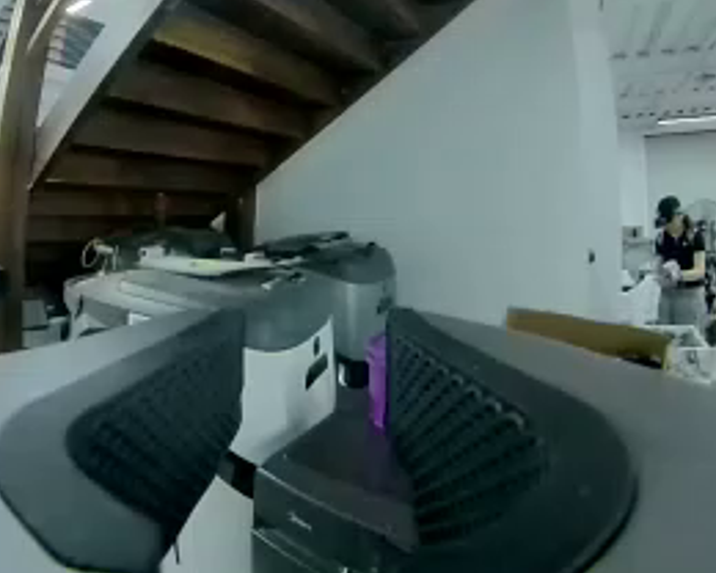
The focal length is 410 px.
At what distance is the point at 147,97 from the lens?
48.09 inches

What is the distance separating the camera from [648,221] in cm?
489.0

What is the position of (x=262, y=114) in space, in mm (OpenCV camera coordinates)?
(-431, -758, 1736)

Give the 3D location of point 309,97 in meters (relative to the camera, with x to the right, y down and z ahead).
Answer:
(-0.210, -0.826, 1.713)

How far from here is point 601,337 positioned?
1.356 meters

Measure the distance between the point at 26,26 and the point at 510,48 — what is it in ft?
6.861

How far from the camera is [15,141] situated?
1.228 metres

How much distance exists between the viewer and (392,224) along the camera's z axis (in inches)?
79.54

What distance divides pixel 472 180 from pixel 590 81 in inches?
29.60

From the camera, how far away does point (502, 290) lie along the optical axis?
1890 millimetres

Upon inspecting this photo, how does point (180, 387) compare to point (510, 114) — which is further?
point (510, 114)

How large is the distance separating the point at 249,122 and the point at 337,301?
2.797 feet

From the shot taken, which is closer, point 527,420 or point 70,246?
point 527,420

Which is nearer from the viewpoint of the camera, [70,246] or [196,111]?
[196,111]

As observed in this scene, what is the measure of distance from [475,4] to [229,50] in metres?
1.177

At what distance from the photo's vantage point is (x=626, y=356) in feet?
4.363

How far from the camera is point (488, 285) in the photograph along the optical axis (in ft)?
6.260

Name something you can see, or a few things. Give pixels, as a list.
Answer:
- machine (323, 524)
